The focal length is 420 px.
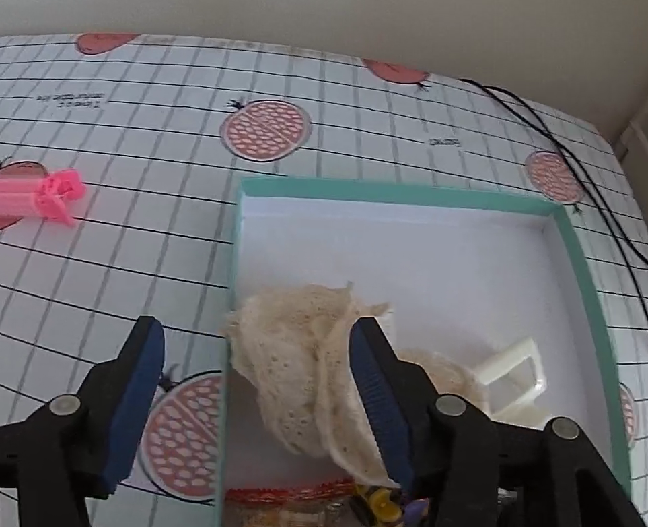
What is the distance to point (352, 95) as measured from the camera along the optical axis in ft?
1.082

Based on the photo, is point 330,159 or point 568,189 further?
point 568,189

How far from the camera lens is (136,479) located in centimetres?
16.5

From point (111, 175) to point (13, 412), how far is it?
0.167m

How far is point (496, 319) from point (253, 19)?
0.366 metres

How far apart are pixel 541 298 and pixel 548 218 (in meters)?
0.061

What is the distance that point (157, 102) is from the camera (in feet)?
0.952

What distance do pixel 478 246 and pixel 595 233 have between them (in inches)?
5.51

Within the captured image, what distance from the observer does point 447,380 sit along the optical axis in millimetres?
165

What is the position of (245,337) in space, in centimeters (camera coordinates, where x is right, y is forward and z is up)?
(-3.2, 16.7, -3.1)

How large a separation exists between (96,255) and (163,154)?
0.089 m

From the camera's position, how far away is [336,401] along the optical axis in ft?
0.482

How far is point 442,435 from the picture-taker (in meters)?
0.078

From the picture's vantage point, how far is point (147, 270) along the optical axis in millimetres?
221

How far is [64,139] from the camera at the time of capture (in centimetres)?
25.6

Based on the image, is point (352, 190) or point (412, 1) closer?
point (352, 190)

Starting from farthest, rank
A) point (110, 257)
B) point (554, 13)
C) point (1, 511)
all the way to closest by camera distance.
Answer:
1. point (554, 13)
2. point (110, 257)
3. point (1, 511)

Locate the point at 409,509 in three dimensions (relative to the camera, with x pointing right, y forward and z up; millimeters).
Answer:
(39, 148, -102)

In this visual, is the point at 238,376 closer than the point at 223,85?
Yes

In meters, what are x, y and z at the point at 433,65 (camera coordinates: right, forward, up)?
(0.130, 0.415, 0.215)

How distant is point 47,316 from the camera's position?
193mm

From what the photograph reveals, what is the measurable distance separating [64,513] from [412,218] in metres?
0.245

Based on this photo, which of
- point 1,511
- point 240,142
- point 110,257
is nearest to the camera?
point 1,511
